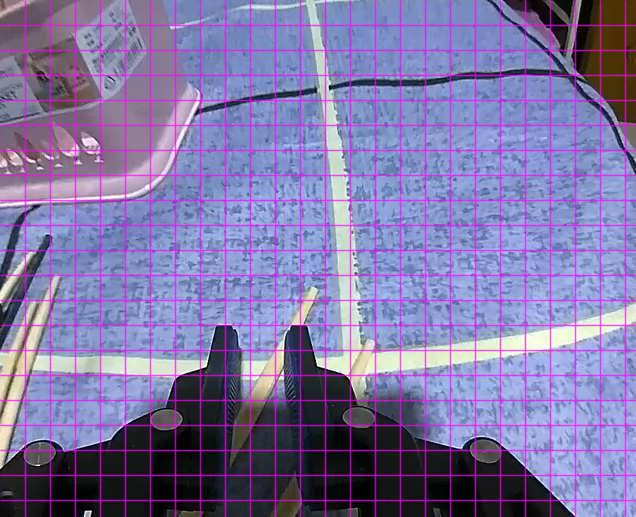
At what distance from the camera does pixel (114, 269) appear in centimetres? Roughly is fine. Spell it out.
Sixteen centimetres

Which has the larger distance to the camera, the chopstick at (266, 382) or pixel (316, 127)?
Pixel (316, 127)

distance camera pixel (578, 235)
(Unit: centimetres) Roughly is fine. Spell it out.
Fifteen centimetres

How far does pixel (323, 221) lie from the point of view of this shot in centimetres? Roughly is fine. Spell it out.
Sixteen centimetres

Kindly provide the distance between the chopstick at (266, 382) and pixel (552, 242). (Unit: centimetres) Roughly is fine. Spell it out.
Twelve centimetres

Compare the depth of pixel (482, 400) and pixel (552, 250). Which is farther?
Pixel (552, 250)

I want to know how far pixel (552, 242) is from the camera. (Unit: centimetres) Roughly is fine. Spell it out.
Fifteen centimetres

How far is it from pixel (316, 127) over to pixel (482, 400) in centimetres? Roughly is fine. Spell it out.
Fourteen centimetres

